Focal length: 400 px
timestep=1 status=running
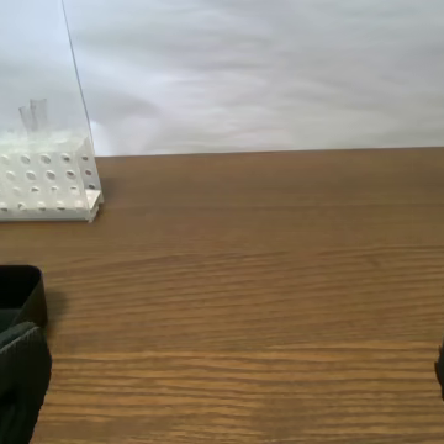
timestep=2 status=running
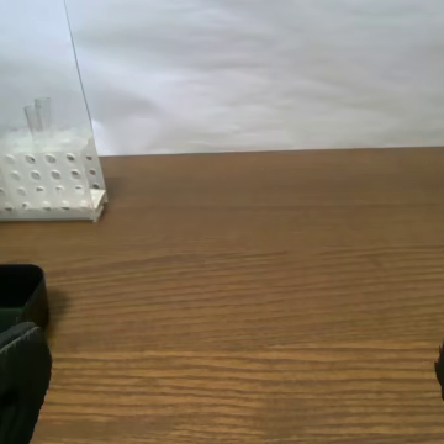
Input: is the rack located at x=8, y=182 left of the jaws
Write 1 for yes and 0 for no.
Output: 1
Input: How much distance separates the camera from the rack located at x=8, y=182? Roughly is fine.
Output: 44 centimeters
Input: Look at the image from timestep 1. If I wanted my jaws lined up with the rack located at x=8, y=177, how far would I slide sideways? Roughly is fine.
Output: left by 28 centimeters
